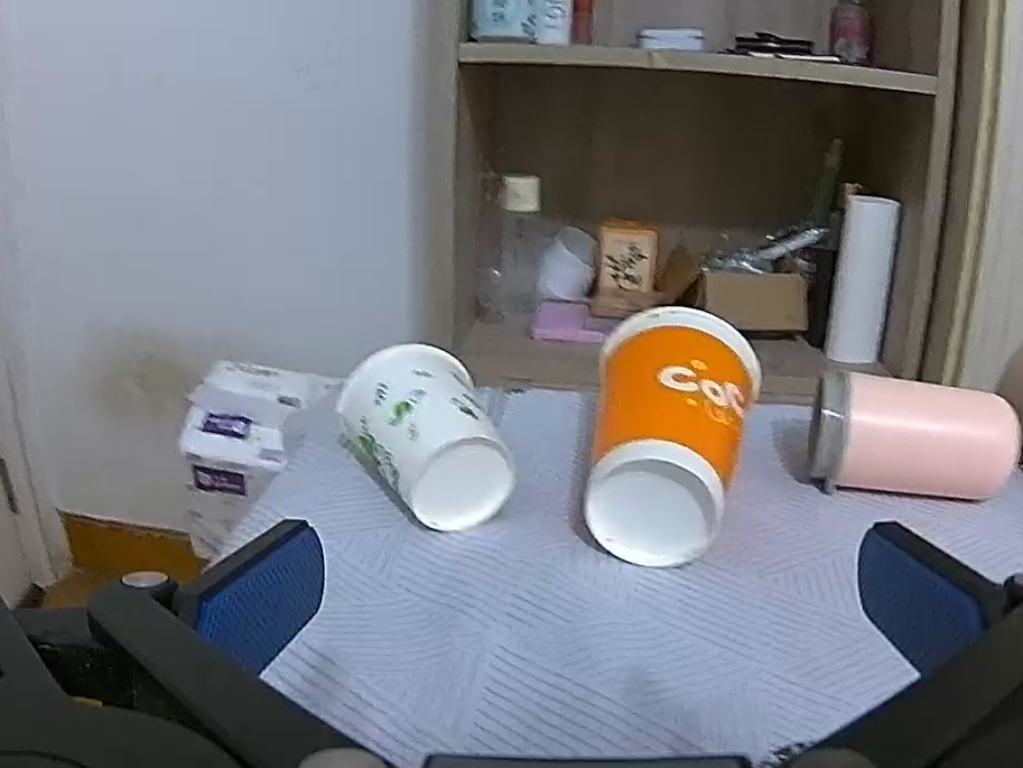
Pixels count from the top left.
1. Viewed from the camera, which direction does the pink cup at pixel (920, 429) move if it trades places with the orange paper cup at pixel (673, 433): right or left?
left
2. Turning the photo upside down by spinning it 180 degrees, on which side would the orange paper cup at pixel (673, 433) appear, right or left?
left
